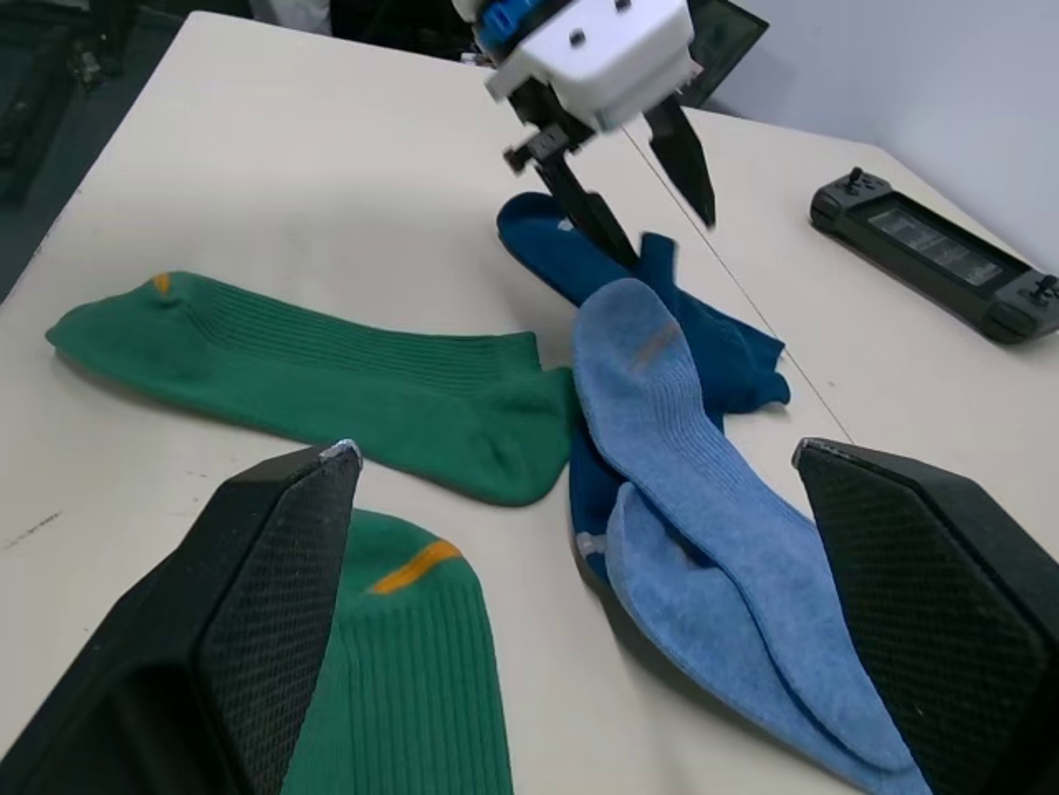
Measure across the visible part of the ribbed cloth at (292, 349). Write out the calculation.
Physical span ≈ 20.0 cm
Edge pixels: (120, 295), (568, 436)
Span in the image = √((568 − 120)² + (436 − 295)²) = 470 px
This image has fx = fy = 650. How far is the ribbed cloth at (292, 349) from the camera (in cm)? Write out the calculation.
Distance = focal length × physical span ÷ span in the image = 650 × 20.0 ÷ 470 = 27.7 cm
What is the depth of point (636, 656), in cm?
21.9
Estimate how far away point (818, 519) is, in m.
0.098
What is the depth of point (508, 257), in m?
0.392
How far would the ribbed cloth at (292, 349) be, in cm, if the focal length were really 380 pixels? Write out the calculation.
Distance = focal length × physical span ÷ span in the image = 380 × 20.0 ÷ 470 = 16.2 cm
